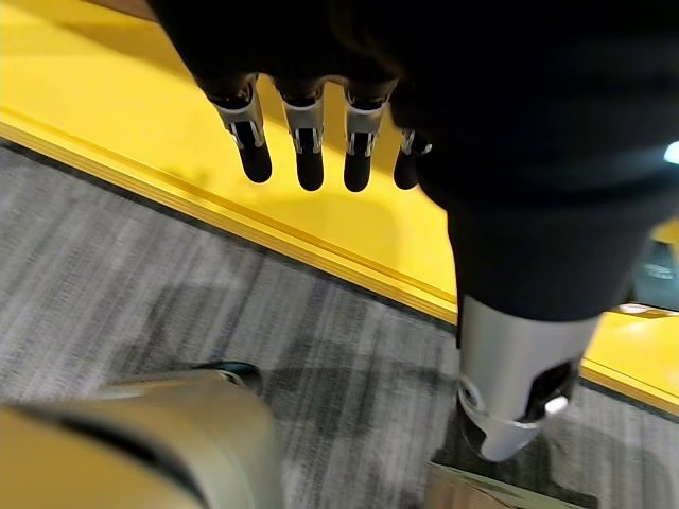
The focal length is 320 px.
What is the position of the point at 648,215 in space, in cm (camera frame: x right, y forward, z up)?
(5.1, 5.4, 0.8)

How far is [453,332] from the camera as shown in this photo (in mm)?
574

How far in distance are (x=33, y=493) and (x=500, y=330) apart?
0.17 metres

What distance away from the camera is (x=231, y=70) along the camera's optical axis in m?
0.08

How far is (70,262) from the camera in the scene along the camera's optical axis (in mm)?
487

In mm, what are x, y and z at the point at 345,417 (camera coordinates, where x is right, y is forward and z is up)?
(-4, 496, -239)

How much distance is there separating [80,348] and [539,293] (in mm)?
584

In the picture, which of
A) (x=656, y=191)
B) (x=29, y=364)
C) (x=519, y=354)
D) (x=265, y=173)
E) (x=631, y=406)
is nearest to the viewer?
(x=656, y=191)

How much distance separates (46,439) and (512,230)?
18.9 cm

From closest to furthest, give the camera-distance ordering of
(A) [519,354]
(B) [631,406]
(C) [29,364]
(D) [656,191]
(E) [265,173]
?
(D) [656,191], (A) [519,354], (E) [265,173], (C) [29,364], (B) [631,406]

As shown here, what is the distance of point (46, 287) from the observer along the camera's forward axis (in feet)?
1.54

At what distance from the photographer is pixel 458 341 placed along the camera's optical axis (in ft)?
0.30

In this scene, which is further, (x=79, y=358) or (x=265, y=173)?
(x=79, y=358)

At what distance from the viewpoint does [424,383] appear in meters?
0.54

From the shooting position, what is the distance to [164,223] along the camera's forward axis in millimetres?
533

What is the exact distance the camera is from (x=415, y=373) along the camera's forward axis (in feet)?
1.77

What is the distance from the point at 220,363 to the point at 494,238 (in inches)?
19.56

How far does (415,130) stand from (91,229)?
23.95 inches

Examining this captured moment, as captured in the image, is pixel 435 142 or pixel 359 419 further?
pixel 359 419

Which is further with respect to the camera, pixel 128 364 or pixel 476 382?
pixel 128 364

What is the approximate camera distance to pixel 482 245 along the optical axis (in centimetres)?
6.8

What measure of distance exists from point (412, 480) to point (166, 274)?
0.50 metres

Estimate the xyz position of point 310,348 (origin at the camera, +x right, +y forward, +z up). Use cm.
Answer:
(-6.1, 51.6, -13.7)
